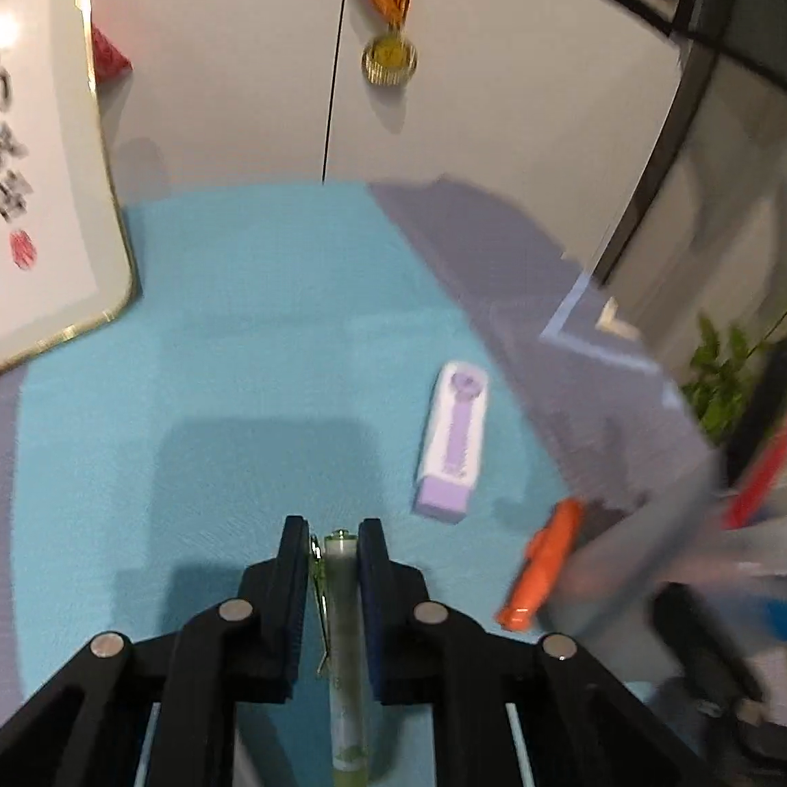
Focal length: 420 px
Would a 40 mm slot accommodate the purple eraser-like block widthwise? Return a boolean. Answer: true
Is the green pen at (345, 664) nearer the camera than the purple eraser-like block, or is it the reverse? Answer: Looking at the green pen at (345, 664) and the purple eraser-like block, the camera sits closer to the green pen.
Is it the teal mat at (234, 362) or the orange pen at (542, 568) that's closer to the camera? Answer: For the teal mat versus the orange pen at (542, 568), closer to the camera is the orange pen.
